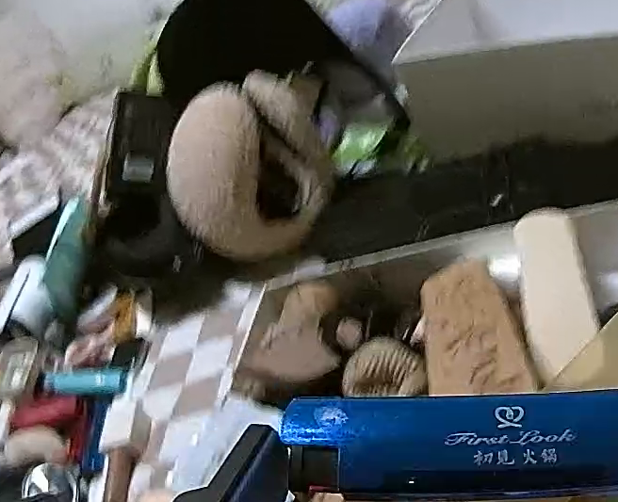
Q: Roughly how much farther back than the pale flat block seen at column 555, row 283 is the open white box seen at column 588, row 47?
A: 0.10 meters
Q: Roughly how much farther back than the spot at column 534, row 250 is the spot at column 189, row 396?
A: 0.11 meters
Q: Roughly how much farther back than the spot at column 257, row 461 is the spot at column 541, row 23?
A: 0.50 meters
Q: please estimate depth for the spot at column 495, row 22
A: 0.64 meters
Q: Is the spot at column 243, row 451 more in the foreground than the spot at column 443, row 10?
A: Yes
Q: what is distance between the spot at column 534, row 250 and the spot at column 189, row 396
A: 0.27 meters
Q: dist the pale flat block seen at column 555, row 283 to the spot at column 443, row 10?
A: 0.40 meters
